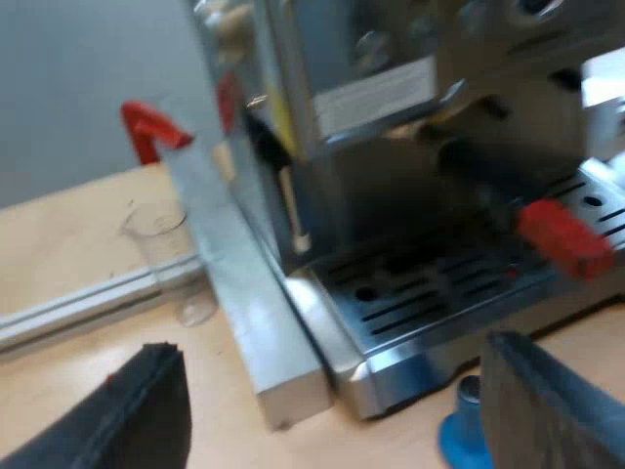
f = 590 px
What's the depth of pixel (x=17, y=441) in this frame, in cm? Somewhere near 48.3 cm.
Please report the distance between the lens and pixel (x=505, y=396). Measure in cm. It's roughly 10.7 cm from the lens.
Using depth, how far is pixel (x=141, y=339) from pixel (x=464, y=175), in cm? approx 34.5 cm
